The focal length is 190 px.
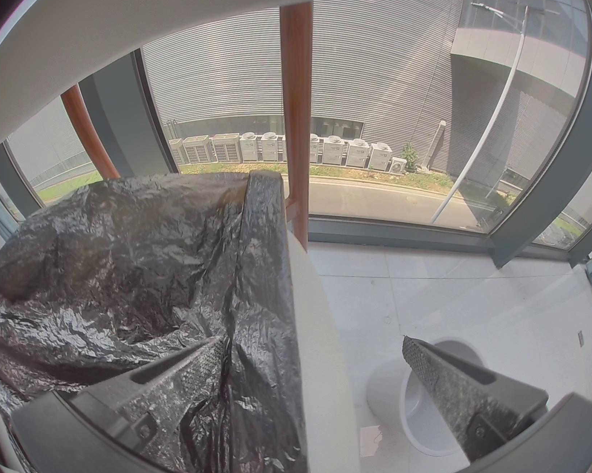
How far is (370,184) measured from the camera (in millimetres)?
573

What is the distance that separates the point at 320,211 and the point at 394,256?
329 millimetres

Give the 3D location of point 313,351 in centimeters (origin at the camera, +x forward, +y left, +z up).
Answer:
(10.9, -1.1, -7.4)

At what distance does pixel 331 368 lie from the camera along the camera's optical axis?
0.342 feet

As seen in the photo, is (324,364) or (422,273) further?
(422,273)

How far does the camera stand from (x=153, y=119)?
1.372 feet

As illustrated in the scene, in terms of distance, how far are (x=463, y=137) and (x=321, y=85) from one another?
434 mm

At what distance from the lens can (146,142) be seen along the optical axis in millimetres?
431

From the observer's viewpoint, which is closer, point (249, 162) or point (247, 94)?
point (247, 94)

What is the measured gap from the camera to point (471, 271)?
1.986 feet

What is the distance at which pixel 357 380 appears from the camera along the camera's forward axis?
40.2cm

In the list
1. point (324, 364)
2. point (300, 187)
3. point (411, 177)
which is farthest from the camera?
point (411, 177)

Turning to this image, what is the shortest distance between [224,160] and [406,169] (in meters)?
0.56

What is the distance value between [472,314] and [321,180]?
0.74 meters

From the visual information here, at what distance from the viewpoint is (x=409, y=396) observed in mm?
348

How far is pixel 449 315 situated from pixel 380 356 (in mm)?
313

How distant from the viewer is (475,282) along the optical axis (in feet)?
1.88

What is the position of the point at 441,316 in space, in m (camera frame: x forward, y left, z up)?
(0.499, -0.493, -0.266)

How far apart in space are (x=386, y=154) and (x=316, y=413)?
1.926ft

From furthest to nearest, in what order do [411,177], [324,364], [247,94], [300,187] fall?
[411,177]
[247,94]
[300,187]
[324,364]

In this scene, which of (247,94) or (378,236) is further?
(378,236)

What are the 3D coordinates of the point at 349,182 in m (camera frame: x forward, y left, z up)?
(0.577, -0.169, 0.174)

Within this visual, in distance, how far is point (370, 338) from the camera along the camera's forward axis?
473 millimetres
